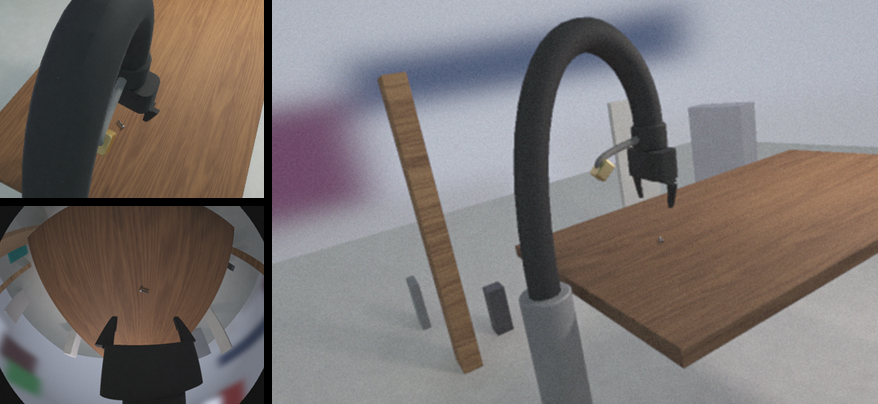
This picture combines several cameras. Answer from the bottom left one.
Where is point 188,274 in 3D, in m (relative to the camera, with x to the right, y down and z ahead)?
(0.137, -0.073, 0.180)

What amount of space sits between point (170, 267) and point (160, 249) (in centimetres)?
4.7

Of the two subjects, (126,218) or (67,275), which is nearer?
(126,218)

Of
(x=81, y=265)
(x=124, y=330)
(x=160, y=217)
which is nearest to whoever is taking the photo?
(x=160, y=217)

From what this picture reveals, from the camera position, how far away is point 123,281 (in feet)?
0.64

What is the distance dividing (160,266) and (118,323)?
217 millimetres

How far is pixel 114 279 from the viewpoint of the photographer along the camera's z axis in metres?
0.19

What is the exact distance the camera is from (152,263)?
0.17 metres

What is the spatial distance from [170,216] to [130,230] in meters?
0.08

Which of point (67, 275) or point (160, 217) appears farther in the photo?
point (67, 275)

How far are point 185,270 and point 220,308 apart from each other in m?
2.74

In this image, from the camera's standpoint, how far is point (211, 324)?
1.35 meters

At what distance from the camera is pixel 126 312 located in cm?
26.3

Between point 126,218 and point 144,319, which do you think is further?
point 144,319

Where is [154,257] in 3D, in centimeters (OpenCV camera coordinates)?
(4.4, -9.4, 15.7)

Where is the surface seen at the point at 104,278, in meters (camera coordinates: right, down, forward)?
(-0.061, -0.057, 0.188)

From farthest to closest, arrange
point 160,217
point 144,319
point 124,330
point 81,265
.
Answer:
1. point 124,330
2. point 144,319
3. point 81,265
4. point 160,217

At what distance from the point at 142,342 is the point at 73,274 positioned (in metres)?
0.40

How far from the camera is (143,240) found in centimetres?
13.5

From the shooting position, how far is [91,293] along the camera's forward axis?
0.21m

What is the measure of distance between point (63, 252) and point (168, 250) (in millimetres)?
220

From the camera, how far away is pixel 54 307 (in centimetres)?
146.7

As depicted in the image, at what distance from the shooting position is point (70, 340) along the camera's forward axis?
1.37m
